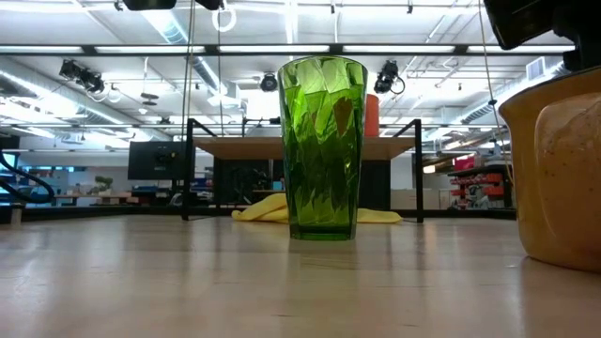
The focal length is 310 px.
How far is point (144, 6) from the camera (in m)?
0.340
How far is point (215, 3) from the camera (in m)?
0.286
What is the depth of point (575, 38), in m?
0.216
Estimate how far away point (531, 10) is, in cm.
25.5
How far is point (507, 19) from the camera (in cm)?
26.3
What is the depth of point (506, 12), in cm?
25.8
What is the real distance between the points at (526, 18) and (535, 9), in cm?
0.9
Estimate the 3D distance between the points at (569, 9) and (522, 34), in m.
0.075
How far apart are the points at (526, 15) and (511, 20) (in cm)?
1.1
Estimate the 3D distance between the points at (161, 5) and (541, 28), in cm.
39.0
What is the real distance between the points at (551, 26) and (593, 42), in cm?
7.3
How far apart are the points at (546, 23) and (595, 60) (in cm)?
8.0
